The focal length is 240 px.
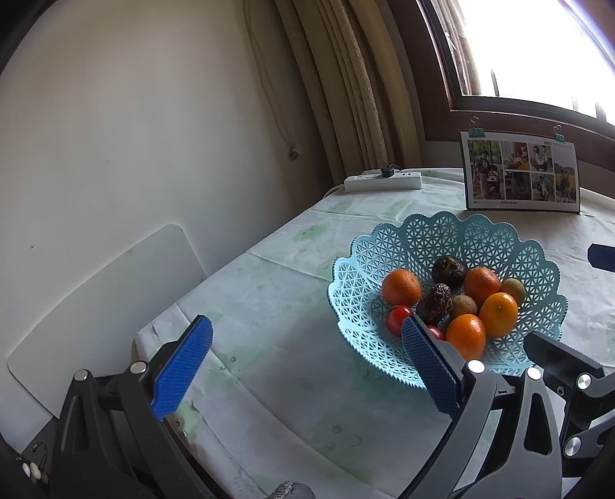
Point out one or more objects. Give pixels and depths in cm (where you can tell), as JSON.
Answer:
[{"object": "light blue lattice basket", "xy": [430, 234], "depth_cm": 24.9}, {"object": "white power strip", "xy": [382, 180], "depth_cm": 50.1}, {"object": "clipped photo card", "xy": [520, 171]}]

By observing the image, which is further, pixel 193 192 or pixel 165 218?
pixel 193 192

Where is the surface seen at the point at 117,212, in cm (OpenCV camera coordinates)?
(-47.3, -9.8, 45.1)

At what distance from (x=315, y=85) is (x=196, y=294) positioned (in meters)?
0.797

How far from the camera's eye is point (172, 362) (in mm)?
69

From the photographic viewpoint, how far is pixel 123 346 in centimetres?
48.1

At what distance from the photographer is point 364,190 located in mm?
529

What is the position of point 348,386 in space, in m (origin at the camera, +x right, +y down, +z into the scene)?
(0.034, 0.107, 0.163)

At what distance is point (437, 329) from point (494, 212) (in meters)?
0.301

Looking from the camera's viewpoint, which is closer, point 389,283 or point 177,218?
point 389,283

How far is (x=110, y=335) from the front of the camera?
0.451 m

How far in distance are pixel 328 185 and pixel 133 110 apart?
76.8cm

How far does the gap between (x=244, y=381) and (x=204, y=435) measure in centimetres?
6.7

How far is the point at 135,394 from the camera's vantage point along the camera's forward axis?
0.049 metres

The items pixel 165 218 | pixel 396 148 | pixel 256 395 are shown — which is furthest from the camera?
pixel 396 148

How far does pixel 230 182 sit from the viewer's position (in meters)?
0.670

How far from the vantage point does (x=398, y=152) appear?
74.0cm

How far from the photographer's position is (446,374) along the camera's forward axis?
63 millimetres
